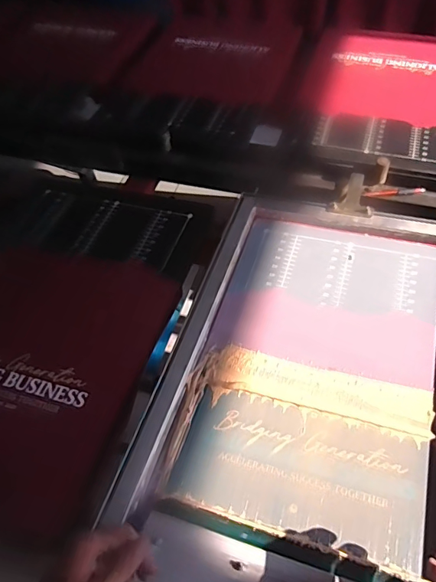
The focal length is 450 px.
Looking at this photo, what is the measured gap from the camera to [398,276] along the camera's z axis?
73.9 cm

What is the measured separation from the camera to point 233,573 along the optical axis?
0.508 metres

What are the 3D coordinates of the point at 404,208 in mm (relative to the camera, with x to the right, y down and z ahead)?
(360, -158, 828)

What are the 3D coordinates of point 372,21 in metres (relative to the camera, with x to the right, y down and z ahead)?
(0.577, -1.001, 1.597)

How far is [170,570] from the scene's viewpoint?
0.508 meters

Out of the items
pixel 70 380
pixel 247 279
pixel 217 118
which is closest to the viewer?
pixel 70 380

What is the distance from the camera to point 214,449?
622 millimetres

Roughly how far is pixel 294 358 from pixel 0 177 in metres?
0.758

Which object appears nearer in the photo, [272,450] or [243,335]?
[272,450]

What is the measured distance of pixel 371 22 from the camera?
1599 millimetres

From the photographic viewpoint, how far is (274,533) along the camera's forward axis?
1.789 feet

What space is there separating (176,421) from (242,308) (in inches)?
8.37

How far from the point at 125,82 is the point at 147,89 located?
76 millimetres

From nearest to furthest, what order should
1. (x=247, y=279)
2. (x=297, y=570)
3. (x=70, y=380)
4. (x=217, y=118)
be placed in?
1. (x=297, y=570)
2. (x=70, y=380)
3. (x=247, y=279)
4. (x=217, y=118)

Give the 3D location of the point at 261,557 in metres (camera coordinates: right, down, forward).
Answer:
(0.053, 0.304, 0.520)

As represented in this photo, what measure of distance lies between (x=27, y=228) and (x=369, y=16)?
145.4 centimetres

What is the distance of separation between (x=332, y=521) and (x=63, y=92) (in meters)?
1.140

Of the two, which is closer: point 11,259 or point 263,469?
point 263,469

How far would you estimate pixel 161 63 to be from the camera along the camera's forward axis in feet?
4.015

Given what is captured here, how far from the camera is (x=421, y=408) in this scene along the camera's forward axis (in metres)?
0.607

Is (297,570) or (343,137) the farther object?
(343,137)

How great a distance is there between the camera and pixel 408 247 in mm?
767

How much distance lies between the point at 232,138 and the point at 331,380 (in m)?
0.614
